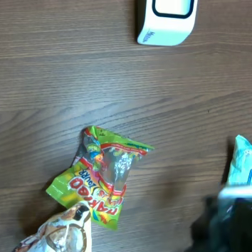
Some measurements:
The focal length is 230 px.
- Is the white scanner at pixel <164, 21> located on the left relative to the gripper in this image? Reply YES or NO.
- NO
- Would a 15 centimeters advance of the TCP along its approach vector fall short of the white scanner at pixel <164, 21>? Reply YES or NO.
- YES
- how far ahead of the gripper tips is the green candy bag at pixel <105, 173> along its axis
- 22.9 centimeters
